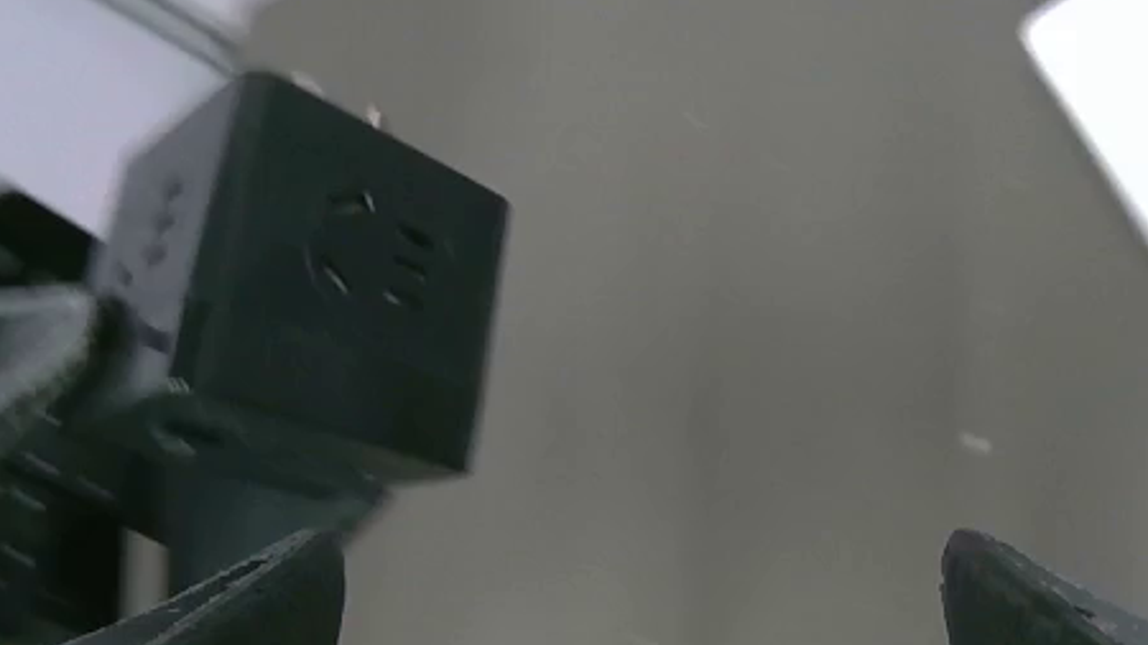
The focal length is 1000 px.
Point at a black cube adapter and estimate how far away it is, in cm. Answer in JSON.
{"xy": [297, 268], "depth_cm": 16.8}
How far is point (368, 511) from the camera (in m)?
0.222
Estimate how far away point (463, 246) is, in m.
0.193
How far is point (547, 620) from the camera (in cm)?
44.4
